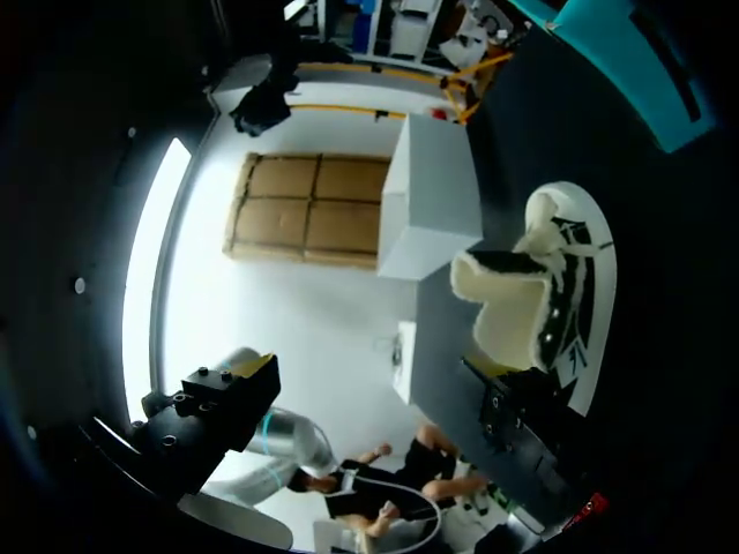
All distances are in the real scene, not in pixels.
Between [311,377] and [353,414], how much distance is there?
0.385 meters

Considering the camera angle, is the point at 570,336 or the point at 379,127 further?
the point at 379,127

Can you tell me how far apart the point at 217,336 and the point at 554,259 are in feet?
5.938

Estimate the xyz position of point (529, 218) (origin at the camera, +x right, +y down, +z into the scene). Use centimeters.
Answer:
(16.2, -5.5, 20.7)

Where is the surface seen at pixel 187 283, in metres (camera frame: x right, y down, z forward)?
(-1.361, 0.075, 1.463)

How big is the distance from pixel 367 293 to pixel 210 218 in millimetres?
1327

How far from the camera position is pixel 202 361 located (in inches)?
54.25

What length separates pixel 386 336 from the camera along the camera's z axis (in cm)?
154.7

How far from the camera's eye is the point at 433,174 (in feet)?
1.354

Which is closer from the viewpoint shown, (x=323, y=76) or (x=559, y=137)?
(x=559, y=137)

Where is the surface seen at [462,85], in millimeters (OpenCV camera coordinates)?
(810, -1644, 1573)

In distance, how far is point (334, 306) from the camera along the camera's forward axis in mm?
1544

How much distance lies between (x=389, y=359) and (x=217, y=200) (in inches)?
68.63

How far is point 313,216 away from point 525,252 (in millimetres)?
1484

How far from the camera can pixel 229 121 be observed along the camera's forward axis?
1.736 meters

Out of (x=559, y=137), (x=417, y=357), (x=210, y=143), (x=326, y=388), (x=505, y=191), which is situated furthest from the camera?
(x=210, y=143)

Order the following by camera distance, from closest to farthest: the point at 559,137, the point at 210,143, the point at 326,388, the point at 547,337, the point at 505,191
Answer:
the point at 547,337
the point at 559,137
the point at 505,191
the point at 326,388
the point at 210,143

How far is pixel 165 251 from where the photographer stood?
1.313 metres

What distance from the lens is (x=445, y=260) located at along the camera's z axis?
0.540 meters

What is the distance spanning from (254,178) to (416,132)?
4.933 ft

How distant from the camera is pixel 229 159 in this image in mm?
1666

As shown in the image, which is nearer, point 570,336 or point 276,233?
point 570,336

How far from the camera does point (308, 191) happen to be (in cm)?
155.2
